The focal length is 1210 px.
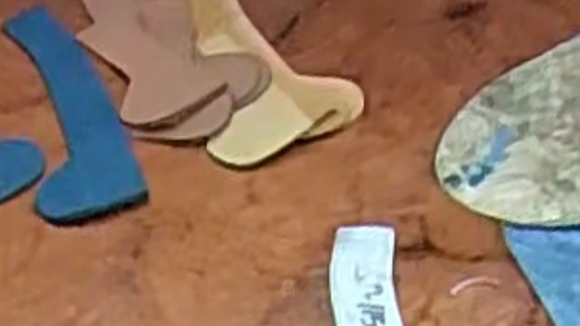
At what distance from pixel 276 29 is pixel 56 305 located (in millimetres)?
301

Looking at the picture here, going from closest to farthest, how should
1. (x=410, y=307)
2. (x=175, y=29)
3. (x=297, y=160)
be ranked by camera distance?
(x=410, y=307) → (x=297, y=160) → (x=175, y=29)

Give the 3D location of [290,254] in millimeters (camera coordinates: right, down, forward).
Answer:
(0, 47, 623)

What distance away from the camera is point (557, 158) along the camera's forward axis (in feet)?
2.222

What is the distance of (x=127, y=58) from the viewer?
2.466ft

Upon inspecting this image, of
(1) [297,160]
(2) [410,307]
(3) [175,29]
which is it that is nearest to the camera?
(2) [410,307]

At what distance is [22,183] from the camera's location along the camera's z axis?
665mm

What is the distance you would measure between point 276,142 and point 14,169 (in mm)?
146

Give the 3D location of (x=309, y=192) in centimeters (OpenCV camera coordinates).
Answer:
(1.0, 1.6, 65.6)

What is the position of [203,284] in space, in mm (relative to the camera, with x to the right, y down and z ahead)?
(-43, 61, 607)

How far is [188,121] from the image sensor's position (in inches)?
27.36

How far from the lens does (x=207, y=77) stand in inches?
28.53

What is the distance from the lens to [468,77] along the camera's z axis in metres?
0.750

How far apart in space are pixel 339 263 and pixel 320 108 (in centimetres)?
12.2

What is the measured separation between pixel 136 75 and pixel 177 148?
0.224ft

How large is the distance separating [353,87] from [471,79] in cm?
7.8

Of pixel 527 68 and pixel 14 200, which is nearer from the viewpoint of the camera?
pixel 14 200

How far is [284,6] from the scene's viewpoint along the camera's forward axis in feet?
2.722

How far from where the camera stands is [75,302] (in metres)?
0.601

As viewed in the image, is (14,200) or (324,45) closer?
(14,200)

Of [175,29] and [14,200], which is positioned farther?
[175,29]

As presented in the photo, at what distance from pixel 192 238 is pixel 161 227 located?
0.061 ft

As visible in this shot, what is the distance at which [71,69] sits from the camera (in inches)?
29.18
